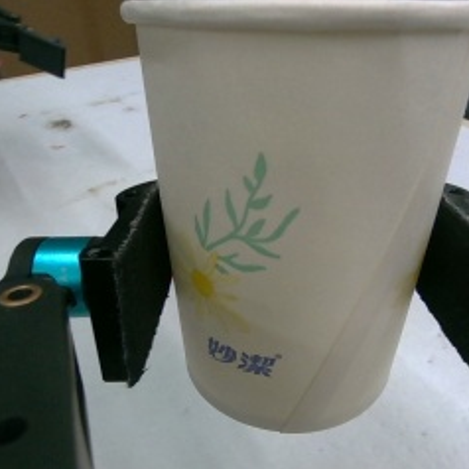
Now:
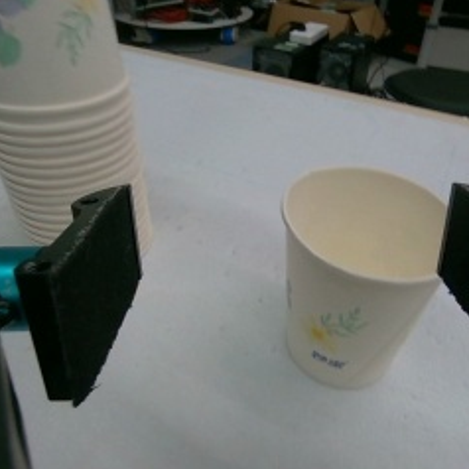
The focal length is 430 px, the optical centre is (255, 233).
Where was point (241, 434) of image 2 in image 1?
out of view
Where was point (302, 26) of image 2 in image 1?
out of view
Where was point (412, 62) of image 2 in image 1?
out of view
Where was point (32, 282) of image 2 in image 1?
on the gripper
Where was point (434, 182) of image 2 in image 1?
out of view
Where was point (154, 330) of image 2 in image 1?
hidden
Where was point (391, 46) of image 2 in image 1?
out of view
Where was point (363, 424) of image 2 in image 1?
out of view
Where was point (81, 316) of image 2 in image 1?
on the gripper
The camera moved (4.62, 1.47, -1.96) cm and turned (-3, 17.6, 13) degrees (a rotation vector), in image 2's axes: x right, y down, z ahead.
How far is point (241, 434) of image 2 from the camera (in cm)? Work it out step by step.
Same point in image 1: out of view, so can't triangulate
Estimated depth ~ 17.8 cm
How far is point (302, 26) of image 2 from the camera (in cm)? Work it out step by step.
Same point in image 1: out of view, so can't triangulate
Estimated depth ~ 173.2 cm
